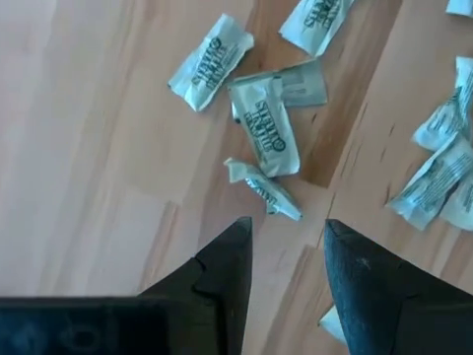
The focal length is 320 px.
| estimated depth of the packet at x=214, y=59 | 0.205 m. |
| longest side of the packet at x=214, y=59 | 0.059 m. |
